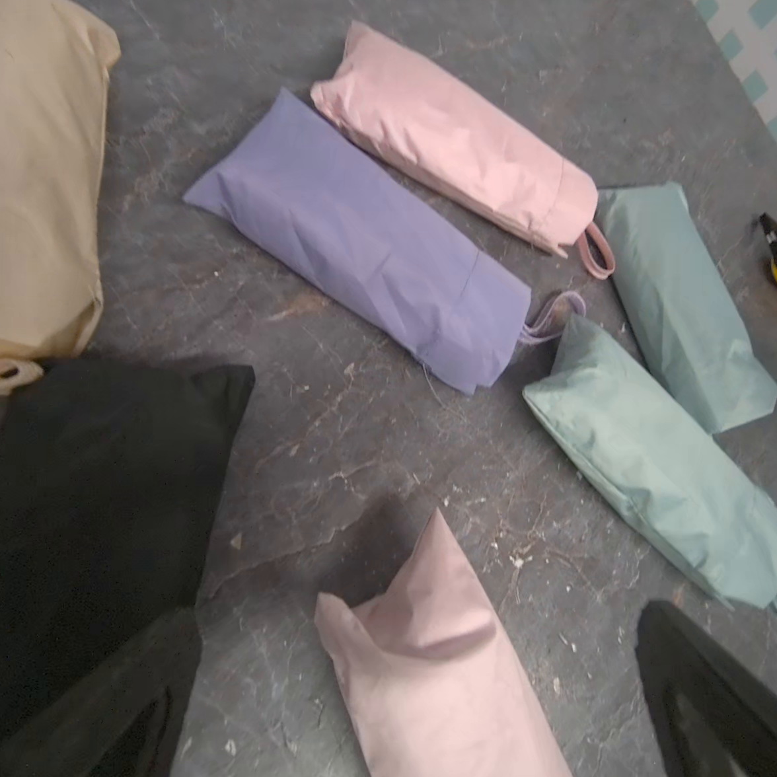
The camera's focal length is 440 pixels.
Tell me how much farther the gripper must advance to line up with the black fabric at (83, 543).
The black fabric at (83, 543): 1.5 inches.

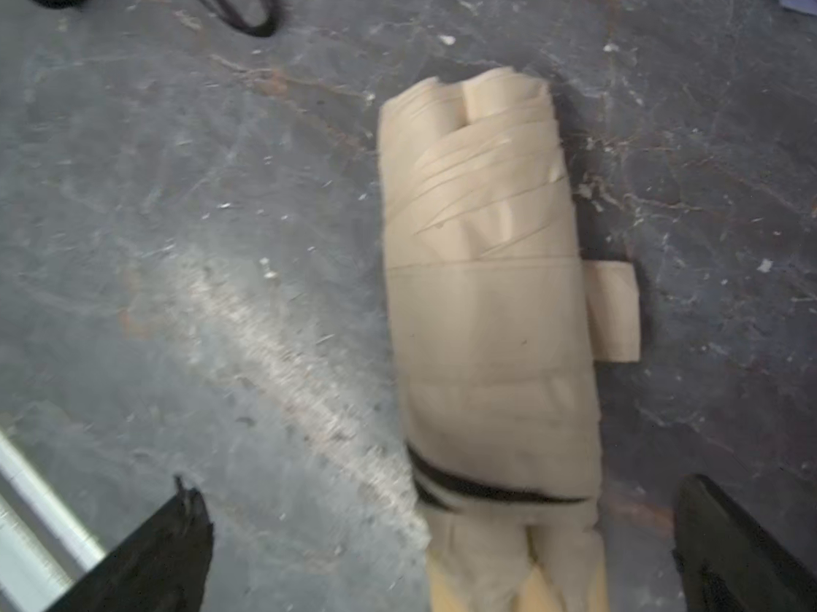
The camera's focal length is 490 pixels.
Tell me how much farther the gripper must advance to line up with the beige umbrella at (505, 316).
The beige umbrella at (505, 316): 1.9 inches.

